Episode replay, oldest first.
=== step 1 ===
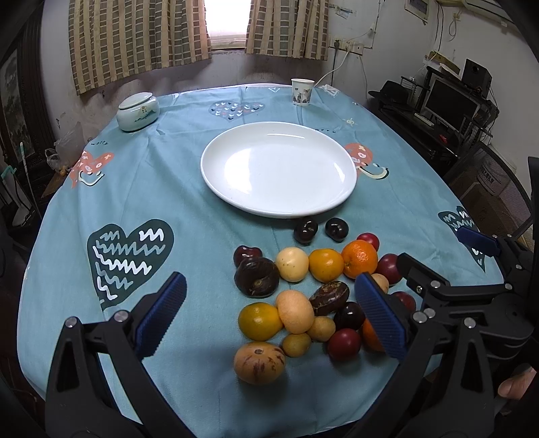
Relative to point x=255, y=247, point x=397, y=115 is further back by 80 cm.
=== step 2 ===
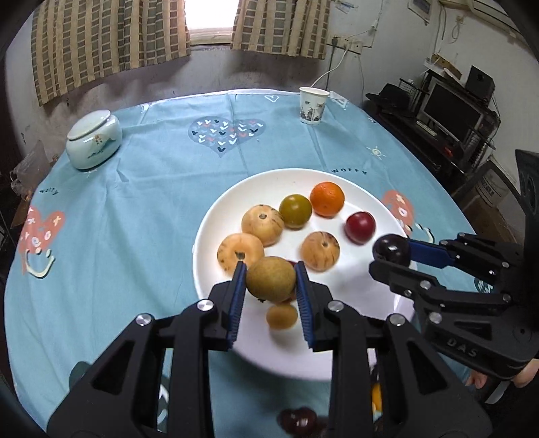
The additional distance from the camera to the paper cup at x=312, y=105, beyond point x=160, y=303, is 24 cm.
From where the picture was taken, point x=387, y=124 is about 98 cm away.
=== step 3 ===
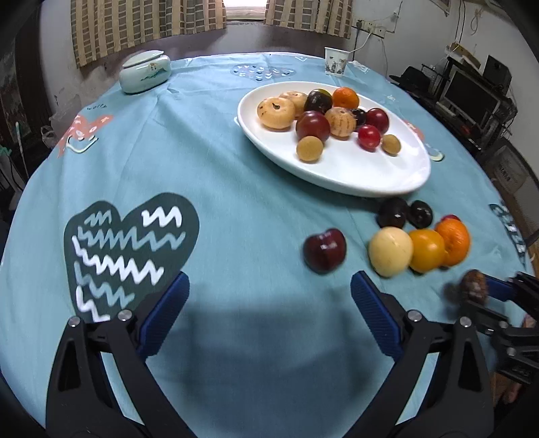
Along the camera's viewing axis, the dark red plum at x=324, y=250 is 13 cm out.
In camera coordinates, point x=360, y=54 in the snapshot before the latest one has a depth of 88 cm.
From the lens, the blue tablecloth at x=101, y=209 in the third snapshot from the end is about 27 cm away.
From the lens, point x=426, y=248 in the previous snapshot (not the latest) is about 13 cm away.
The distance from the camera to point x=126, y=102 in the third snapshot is 31 cm.
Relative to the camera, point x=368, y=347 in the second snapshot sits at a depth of 6 cm.
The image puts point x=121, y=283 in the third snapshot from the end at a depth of 20 cm.
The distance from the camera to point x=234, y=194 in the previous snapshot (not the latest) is 24 cm.
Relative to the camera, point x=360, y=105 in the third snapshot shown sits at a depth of 29 cm.
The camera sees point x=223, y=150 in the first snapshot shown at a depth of 36 cm.
